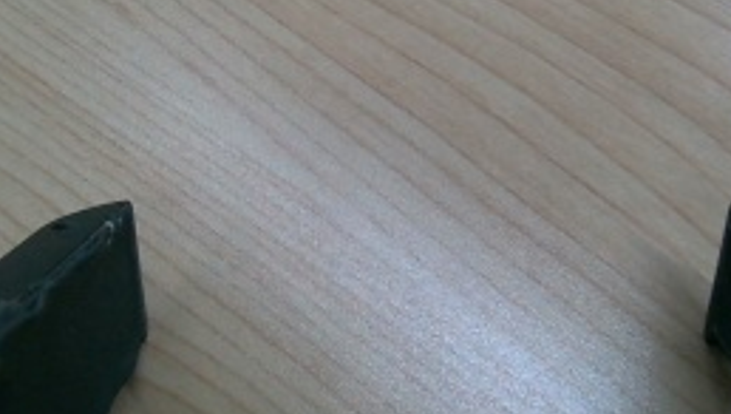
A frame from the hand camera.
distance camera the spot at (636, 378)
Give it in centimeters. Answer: 9.6 cm
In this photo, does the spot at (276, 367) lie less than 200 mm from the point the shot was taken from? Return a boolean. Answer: True
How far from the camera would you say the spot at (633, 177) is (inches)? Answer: 4.4 in
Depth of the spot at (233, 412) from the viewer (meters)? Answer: 0.094 m
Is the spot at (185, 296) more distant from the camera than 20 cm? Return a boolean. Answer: False
